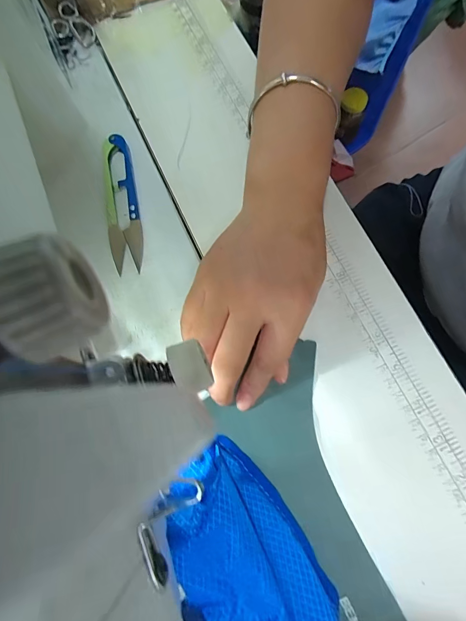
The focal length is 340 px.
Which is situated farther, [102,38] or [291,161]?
[102,38]

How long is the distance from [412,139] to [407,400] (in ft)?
3.76

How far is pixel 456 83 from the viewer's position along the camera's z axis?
101.5 centimetres

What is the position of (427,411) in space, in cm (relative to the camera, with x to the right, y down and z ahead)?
(13.1, 6.8, 23.0)

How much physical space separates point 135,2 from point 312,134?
0.821 feet

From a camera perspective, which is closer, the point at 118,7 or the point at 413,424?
the point at 413,424

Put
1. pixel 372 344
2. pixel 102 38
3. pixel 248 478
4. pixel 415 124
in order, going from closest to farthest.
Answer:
pixel 248 478 → pixel 372 344 → pixel 102 38 → pixel 415 124

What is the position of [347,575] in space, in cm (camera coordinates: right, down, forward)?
(7.0, 16.4, 21.0)

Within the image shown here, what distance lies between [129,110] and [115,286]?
0.17 m

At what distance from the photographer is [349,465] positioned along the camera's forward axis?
8.97 inches

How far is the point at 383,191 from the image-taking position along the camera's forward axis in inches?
18.65

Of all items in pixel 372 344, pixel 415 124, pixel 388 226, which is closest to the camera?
pixel 372 344

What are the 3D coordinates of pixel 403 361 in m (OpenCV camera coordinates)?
(0.119, 0.035, 0.239)

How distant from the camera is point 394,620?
0.20m

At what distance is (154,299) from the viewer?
26.2 cm

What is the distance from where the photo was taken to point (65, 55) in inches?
12.34

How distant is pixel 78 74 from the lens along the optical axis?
30.9 centimetres

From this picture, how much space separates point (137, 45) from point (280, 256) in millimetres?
253

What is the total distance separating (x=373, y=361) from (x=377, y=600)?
5.67 inches

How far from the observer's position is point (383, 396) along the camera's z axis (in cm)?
23.4

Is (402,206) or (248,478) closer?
(248,478)

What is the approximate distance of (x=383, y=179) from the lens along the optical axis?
1.11 m

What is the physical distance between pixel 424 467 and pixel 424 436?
19mm
